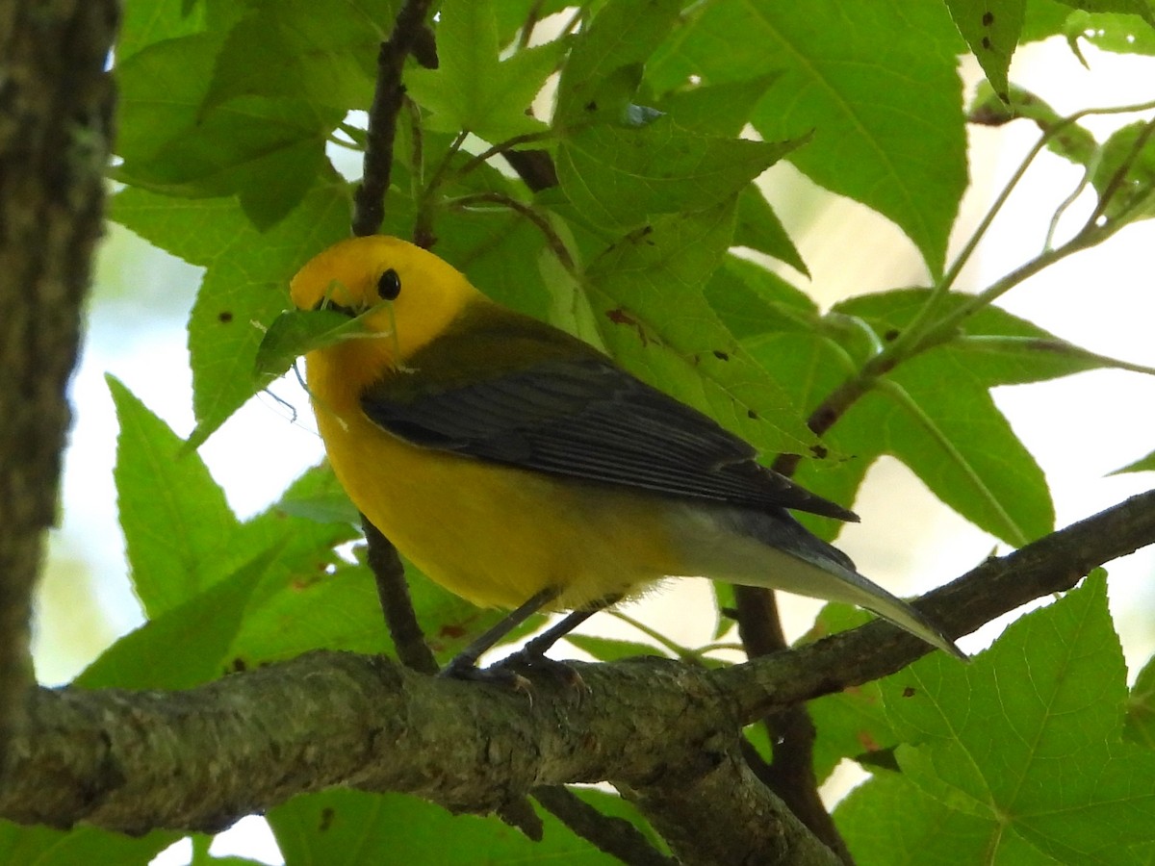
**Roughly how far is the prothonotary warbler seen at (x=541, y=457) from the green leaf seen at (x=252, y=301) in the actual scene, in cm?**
In the real scene, the prothonotary warbler seen at (x=541, y=457) and the green leaf seen at (x=252, y=301) are separated by 5.7 cm, point to point.

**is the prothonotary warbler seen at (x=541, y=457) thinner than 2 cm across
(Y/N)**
N

